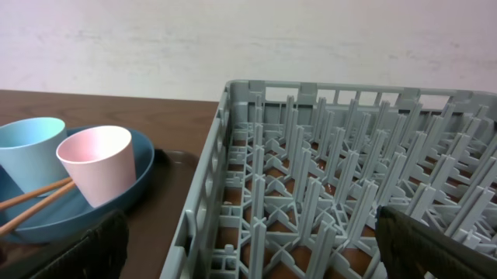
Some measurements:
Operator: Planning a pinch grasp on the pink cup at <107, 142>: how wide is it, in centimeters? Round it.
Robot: That'd be about 7 cm.
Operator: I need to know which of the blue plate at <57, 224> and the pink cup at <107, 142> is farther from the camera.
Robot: Probably the pink cup.
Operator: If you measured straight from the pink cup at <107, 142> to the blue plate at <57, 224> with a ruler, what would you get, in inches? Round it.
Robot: I get 4 in.
